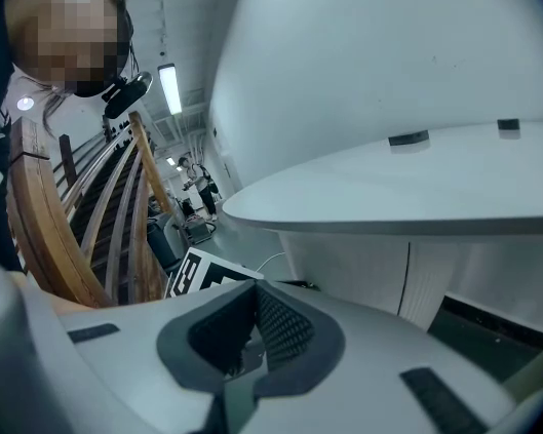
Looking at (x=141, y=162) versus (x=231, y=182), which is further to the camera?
(x=231, y=182)

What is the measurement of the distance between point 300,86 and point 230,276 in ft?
3.351

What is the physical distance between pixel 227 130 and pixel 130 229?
1.907 m

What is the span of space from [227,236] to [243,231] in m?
0.289

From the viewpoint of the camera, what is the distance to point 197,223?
242.6cm

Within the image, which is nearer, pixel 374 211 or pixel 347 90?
pixel 374 211

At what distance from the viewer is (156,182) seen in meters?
1.982

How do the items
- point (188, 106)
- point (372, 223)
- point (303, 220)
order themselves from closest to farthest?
point (372, 223) → point (303, 220) → point (188, 106)

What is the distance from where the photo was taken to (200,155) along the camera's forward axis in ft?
14.674

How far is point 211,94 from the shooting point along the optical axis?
1.998 meters

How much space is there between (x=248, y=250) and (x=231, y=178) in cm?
183.8

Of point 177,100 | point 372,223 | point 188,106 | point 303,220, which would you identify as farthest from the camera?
point 188,106

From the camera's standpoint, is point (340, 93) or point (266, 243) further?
point (266, 243)

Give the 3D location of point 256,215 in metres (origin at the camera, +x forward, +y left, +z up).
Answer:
(0.155, 0.015, 0.001)

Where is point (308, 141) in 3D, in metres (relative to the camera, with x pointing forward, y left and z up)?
(0.919, -0.244, 0.482)

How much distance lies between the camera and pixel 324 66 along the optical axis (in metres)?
0.534

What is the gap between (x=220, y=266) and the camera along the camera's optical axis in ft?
0.466

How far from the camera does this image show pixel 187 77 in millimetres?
1740

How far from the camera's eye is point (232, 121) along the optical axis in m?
1.808

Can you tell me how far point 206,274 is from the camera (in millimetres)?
136

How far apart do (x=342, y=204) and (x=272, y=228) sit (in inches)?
2.35

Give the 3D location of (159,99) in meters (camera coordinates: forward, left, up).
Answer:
(1.915, 1.995, 2.116)

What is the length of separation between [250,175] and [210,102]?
1655 millimetres
